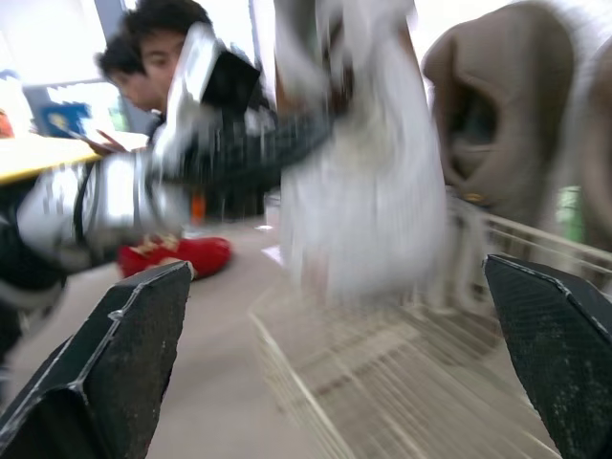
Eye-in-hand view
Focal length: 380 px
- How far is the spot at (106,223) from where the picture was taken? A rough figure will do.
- Approx. 260 millimetres.
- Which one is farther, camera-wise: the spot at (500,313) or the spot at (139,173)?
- The spot at (139,173).
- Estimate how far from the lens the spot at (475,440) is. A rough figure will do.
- Approx. 281 millimetres.
